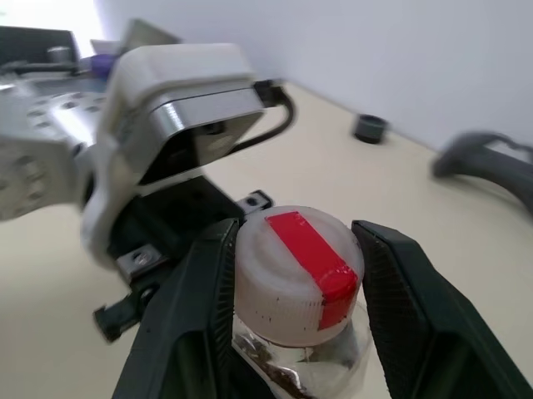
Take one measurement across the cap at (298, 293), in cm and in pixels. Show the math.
Actual span: about 4.1 cm
Edges: (298, 347), (300, 207)
Span in pixels = sqrt((300 - 298)^2 + (347 - 207)^2) = 140 px
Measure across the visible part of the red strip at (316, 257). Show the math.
Actual span: about 3.3 cm
Edges: (294, 212), (345, 316)
Span in pixels = sqrt((345 - 294)^2 + (316 - 212)^2) = 116 px
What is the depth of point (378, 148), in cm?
58.6
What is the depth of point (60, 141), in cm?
15.5
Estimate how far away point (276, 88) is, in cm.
14.7
